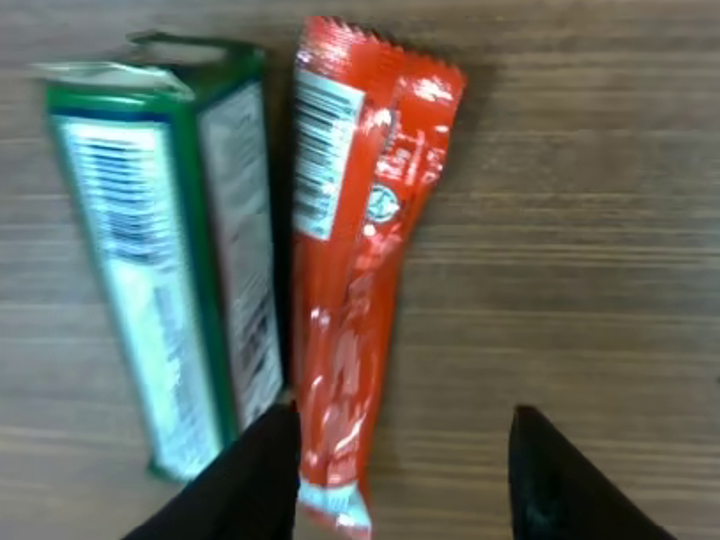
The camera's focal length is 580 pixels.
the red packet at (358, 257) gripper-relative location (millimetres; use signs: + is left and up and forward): 10, 12, 38
